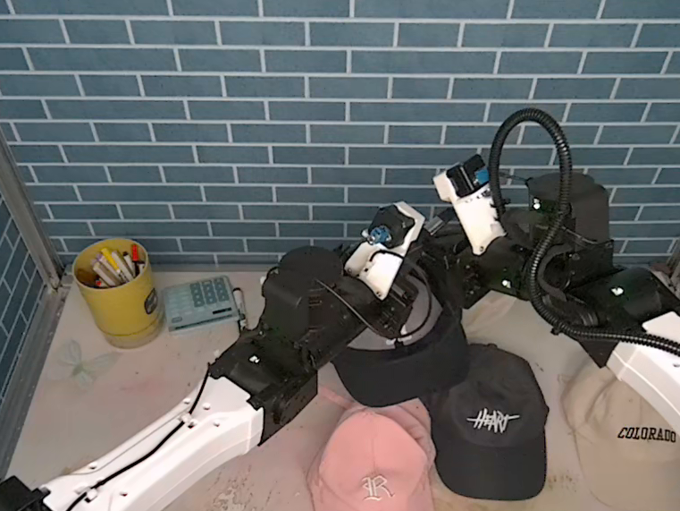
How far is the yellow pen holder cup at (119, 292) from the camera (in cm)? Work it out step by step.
Real size ~ 18.3 cm
Edge pixels: (102, 239), (136, 346)
Size in pixels = sqrt((136 - 102)**2 + (346 - 239)**2) = 112 px
Focal length ~ 660 px
Distance from the camera = focal length * real size / size in pixels = 660 * 18.3 / 112 = 107.8 cm
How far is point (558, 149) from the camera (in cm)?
53.1
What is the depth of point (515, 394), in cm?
98.1
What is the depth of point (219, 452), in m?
0.54
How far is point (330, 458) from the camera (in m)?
0.91
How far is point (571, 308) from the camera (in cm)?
56.4
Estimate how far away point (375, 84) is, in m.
0.98
